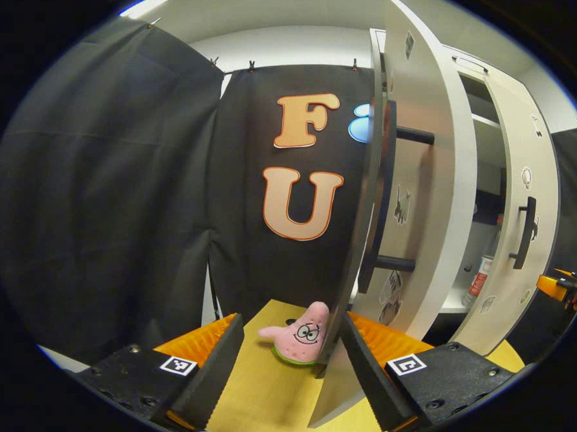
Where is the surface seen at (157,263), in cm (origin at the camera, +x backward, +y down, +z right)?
(-57.6, 18.1, -43.9)

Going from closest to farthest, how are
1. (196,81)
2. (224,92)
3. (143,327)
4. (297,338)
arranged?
(297,338), (143,327), (196,81), (224,92)

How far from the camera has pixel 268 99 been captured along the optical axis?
2.615ft

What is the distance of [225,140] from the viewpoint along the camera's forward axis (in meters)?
0.80

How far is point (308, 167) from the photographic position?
73.1 cm

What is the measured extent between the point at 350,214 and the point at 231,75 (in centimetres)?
105.3

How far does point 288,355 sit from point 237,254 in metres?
0.51

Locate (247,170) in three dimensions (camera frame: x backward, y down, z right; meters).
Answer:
(-0.802, -0.206, -0.166)

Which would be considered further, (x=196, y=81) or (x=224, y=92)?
(x=224, y=92)

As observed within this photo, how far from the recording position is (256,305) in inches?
31.82

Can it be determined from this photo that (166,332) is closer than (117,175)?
No

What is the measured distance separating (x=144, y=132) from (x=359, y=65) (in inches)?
39.66

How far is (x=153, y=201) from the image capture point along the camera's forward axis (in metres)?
0.56

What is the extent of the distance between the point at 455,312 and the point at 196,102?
115.0 cm

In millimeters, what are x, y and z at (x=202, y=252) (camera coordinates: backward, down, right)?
(-741, 159, -332)

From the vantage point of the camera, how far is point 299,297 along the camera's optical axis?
759mm

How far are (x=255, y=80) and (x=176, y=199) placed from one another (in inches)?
30.70

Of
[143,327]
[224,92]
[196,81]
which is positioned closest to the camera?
[143,327]

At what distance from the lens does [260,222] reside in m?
0.78

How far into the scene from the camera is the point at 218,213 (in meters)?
0.78

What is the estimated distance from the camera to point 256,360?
0.40 metres

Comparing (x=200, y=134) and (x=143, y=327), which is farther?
(x=200, y=134)

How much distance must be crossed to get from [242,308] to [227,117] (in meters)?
0.98
